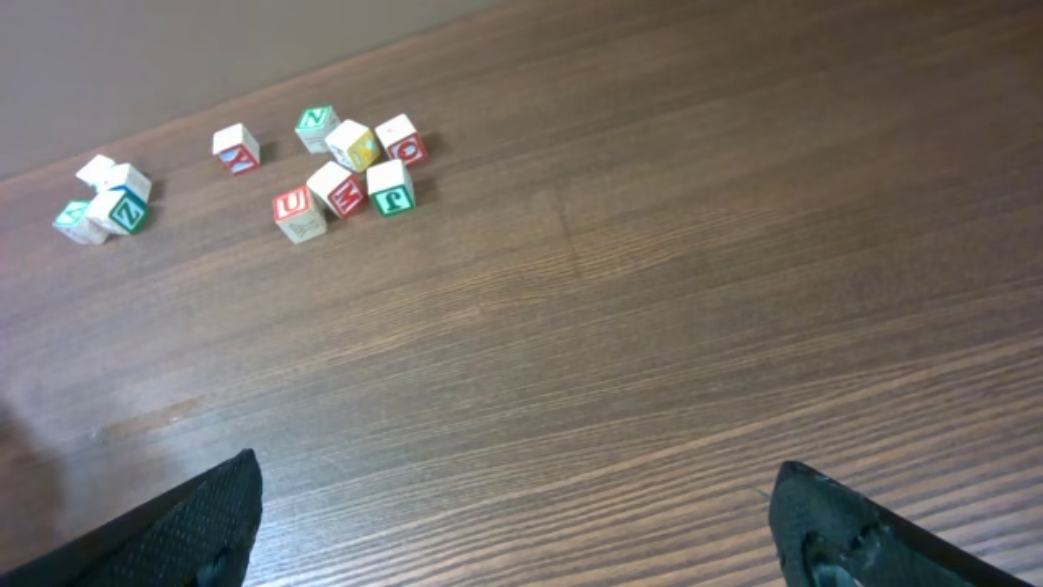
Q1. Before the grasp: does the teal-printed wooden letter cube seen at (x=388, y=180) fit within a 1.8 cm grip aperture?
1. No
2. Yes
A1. 1

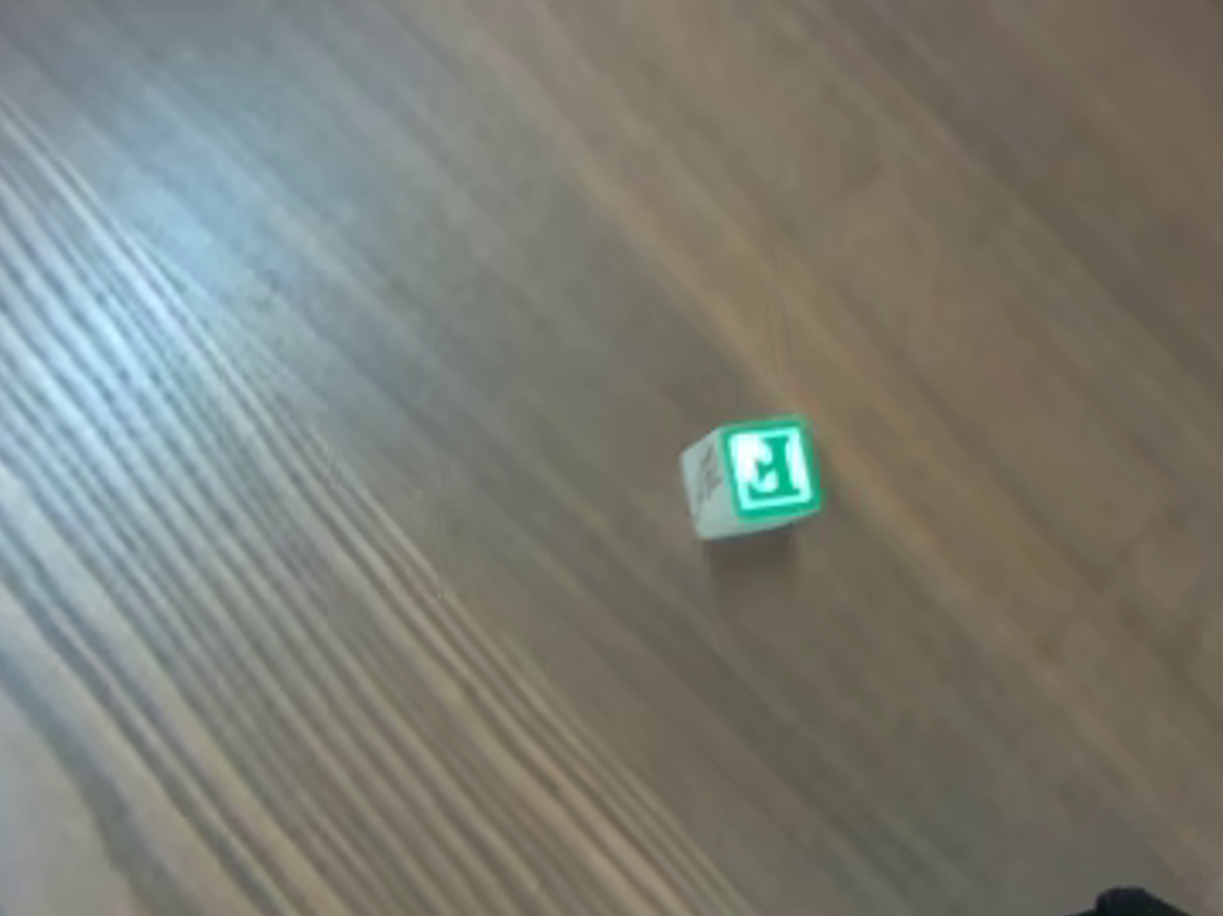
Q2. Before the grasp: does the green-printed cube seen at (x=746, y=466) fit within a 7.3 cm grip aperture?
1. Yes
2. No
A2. 1

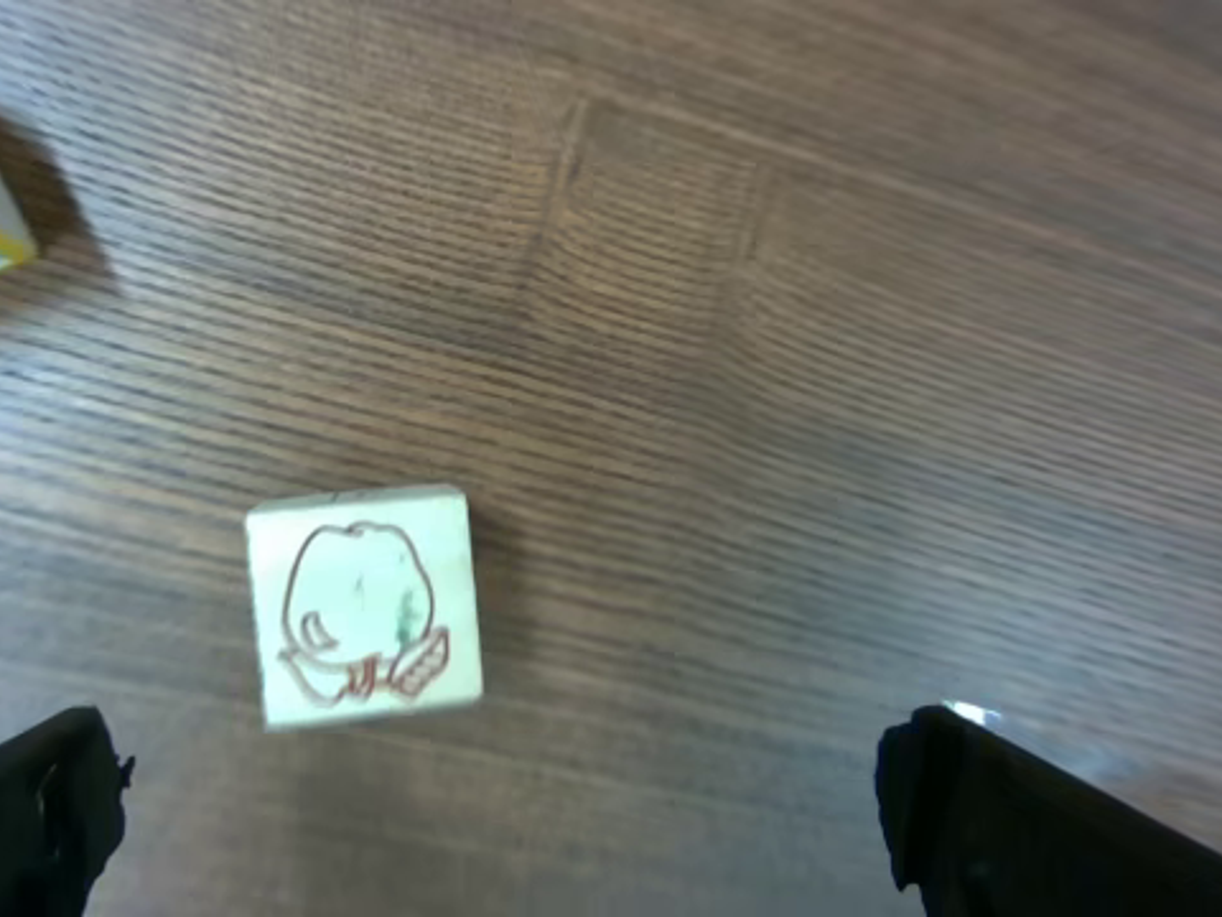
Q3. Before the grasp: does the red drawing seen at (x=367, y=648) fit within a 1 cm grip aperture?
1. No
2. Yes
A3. 1

